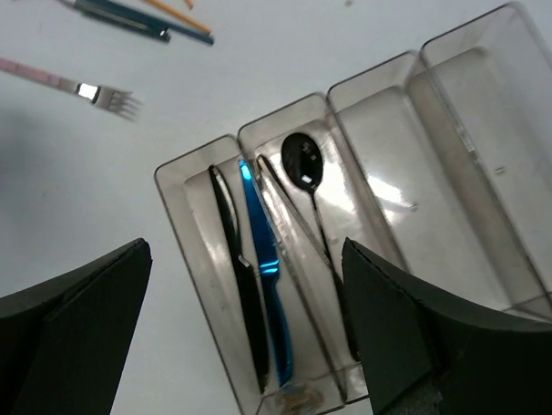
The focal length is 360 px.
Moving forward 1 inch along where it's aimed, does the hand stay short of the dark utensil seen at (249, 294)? yes
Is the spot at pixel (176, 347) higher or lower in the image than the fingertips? lower
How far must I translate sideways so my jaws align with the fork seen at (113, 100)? 6 inches left
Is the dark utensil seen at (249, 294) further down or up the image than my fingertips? down
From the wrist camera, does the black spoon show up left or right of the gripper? right
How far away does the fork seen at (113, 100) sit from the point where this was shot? 15 inches
